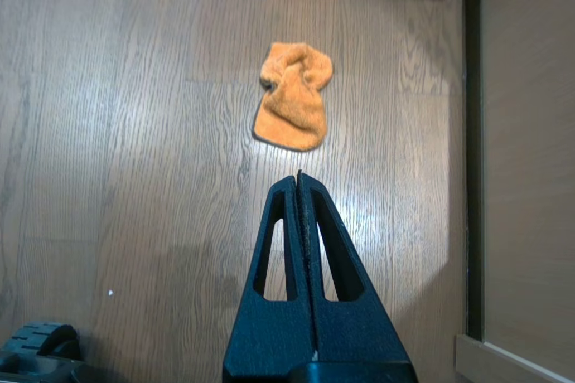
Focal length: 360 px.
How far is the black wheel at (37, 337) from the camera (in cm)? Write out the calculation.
Actual size ≈ 9.4 cm
Opposite edges: (13, 335), (78, 342)
Size in the image = √((78 - 13)² + (342 - 335)²) = 65 px
Distance from the camera = focal length × actual size / size in the image = 360 × 9.4 / 65 = 52.1 cm
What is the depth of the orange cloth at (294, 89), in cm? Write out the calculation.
Actual size ≈ 19.2 cm
Opposite edges: (288, 148), (300, 43)
Size in the image = √((300 - 288)² + (148 - 43)²) = 106 px
Distance from the camera = focal length × actual size / size in the image = 360 × 19.2 / 106 = 65.2 cm
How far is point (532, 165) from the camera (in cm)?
46.5
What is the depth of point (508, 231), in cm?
50.5
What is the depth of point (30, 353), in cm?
47.1
